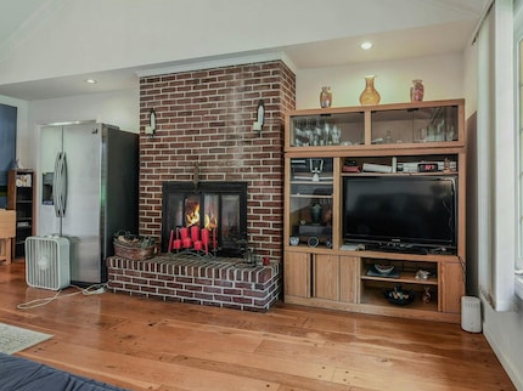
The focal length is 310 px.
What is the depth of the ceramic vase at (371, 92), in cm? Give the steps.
Endpoints: (369, 75), (369, 105)
True span ≈ 31.2 cm
Apparent span = 105 - 75 = 30 px
Depth = focal length * true span / apparent span = 310 * 31.2 / 30 = 322.4 cm
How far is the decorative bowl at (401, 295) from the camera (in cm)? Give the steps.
Endpoints: (383, 292), (414, 299)
True span ≈ 30.1 cm
Apparent span = sqrt((414 - 383)^2 + (299 - 292)^2) = 32 px
Depth = focal length * true span / apparent span = 310 * 30.1 / 32 = 291.6 cm
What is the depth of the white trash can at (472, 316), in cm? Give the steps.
Endpoints: (471, 295), (470, 333)
True span ≈ 30.5 cm
Apparent span = sqrt((471 - 470)^2 + (333 - 295)^2) = 38 px
Depth = focal length * true span / apparent span = 310 * 30.5 / 38 = 248.8 cm
